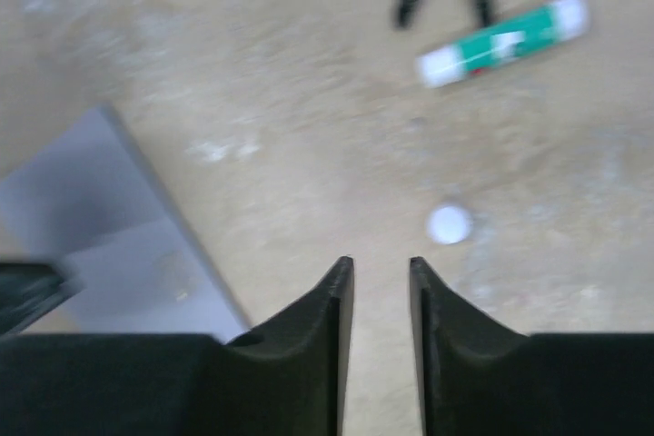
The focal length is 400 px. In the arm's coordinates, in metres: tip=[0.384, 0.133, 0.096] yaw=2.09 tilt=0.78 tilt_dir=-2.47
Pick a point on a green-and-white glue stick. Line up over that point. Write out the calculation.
Green-and-white glue stick: at (553, 23)
Where the gripper would land: (403, 262)
Offset right in the image ~ 0.073 m
Offset up in the image ~ 0.117 m
Image right, in the arm's axes = (cos(yaw), sin(yaw)) = (cos(2.09), sin(2.09)) = (-0.496, 0.868)
Image up, in the arm's axes = (-sin(yaw), cos(yaw)) = (-0.868, -0.496)
Move = offset right * image right + offset up * image up = 0.073 * (-0.496, 0.868) + 0.117 * (-0.868, -0.496) = (-0.138, 0.005) m
New position = tip + move = (0.384, 0.133) + (-0.138, 0.005) = (0.246, 0.138) m
Distance to move = sqrt((-0.138)**2 + 0.005**2) = 0.138 m
Lined up before moving (within 0.02 m)? 0.138 >= 0.02, so no
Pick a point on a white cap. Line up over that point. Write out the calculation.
White cap: at (441, 64)
Where the gripper would land: (403, 262)
Offset right in the image ~ 0.021 m
Offset up in the image ~ 0.102 m
Image right, in the arm's axes = (cos(yaw), sin(yaw)) = (cos(2.09), sin(2.09)) = (-0.496, 0.868)
Image up, in the arm's axes = (-sin(yaw), cos(yaw)) = (-0.868, -0.496)
Move = offset right * image right + offset up * image up = 0.021 * (-0.496, 0.868) + 0.102 * (-0.868, -0.496) = (-0.099, -0.032) m
New position = tip + move = (0.384, 0.133) + (-0.099, -0.032) = (0.285, 0.101) m
Distance to move = sqrt((-0.099)**2 + (-0.032)**2) = 0.104 m
Lined up before moving (within 0.02 m)? 0.104 >= 0.02, so no
